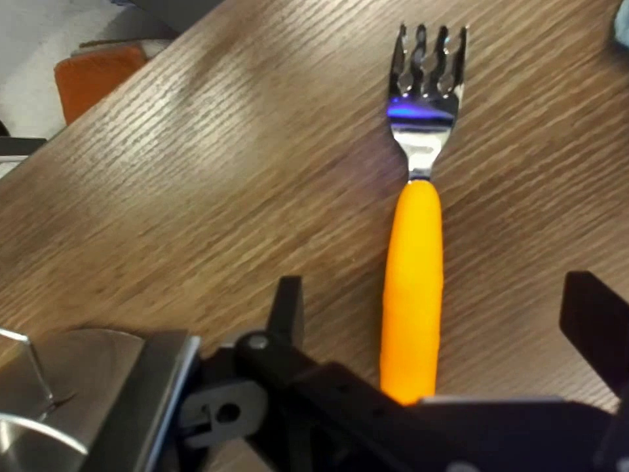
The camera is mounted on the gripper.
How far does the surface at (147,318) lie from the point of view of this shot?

I'd estimate 20.8 cm.

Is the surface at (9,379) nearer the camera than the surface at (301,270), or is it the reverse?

Pretty sure it's the surface at (9,379).

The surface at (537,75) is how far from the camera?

Roughly 17.4 cm from the viewpoint.

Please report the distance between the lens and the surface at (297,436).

About 9.7 cm.

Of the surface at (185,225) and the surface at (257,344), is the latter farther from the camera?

No.

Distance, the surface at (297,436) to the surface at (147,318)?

Somewhere around 13.0 cm.

